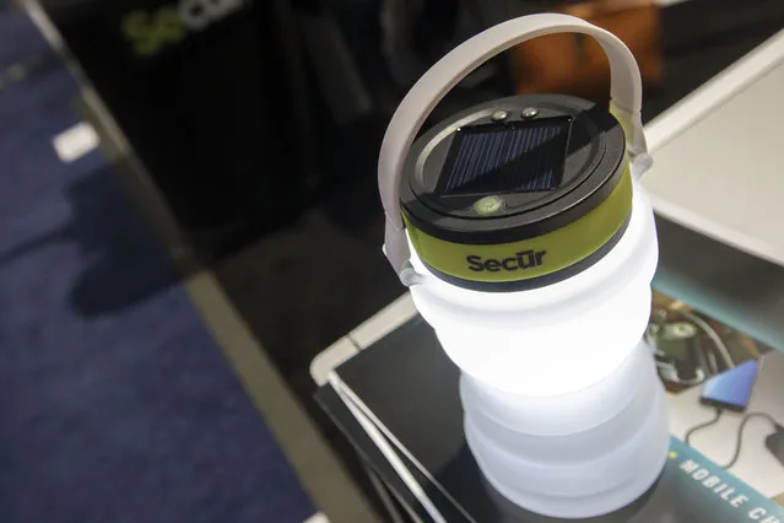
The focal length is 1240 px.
### real length of the dark blue solar cell? [meters] No need to be exact.
My estimate is 0.05m.

### Estimate how far from the lens the dark blue solar cell is. [meters] No need to be exact.
Estimated at 0.47m.

